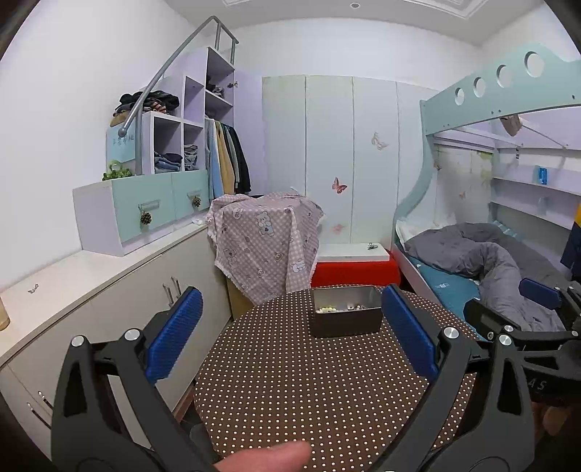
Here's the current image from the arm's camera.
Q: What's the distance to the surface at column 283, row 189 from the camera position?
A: Approximately 186 centimeters.
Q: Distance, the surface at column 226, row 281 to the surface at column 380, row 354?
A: About 117 centimeters apart.
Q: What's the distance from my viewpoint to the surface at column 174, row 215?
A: Looks like 100 centimeters.
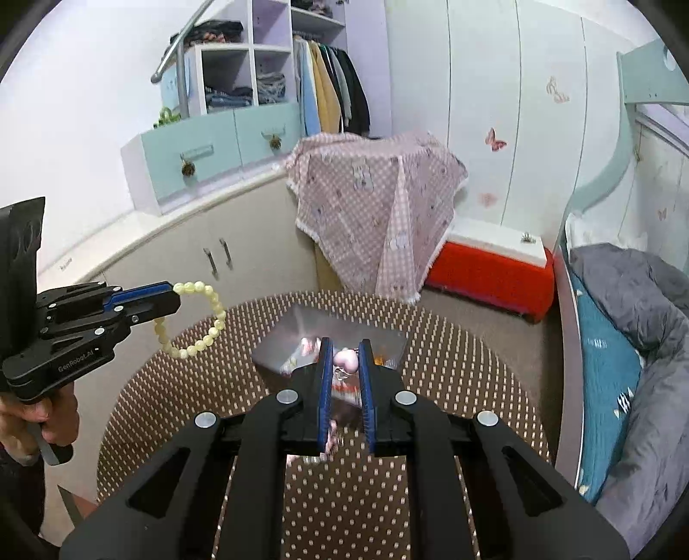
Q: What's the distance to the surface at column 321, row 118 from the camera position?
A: Approximately 107 centimeters.
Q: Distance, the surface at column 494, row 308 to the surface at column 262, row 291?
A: About 124 centimeters apart.
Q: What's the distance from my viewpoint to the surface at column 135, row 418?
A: Looks like 24 centimeters.
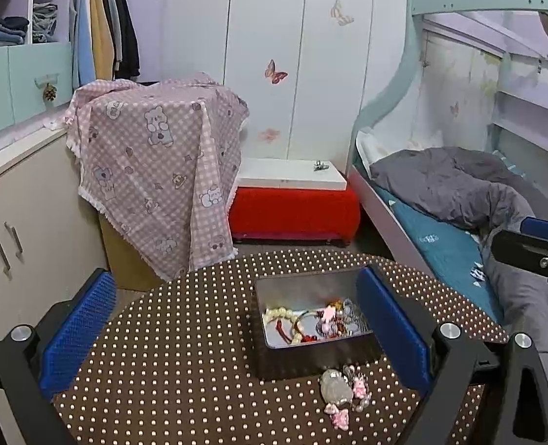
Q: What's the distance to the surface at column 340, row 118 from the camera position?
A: Approximately 164 centimeters.
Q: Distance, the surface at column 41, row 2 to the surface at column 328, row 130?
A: About 159 centimeters apart.
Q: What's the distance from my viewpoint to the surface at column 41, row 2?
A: Looks like 63 centimeters.
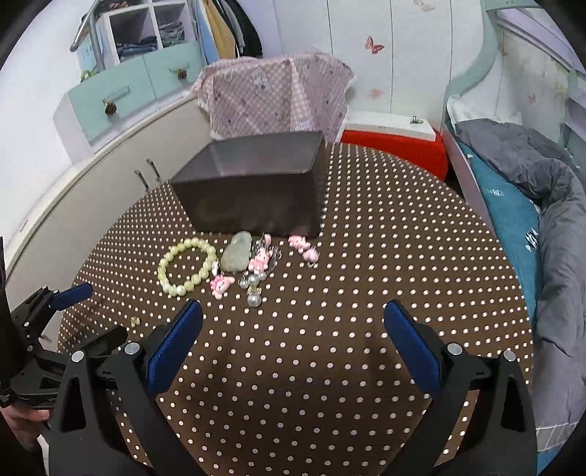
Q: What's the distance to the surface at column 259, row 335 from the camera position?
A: Approximately 16 centimeters.
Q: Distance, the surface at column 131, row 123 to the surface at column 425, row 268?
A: About 103 centimeters apart.
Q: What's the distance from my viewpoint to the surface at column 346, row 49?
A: Looks like 104 centimeters.
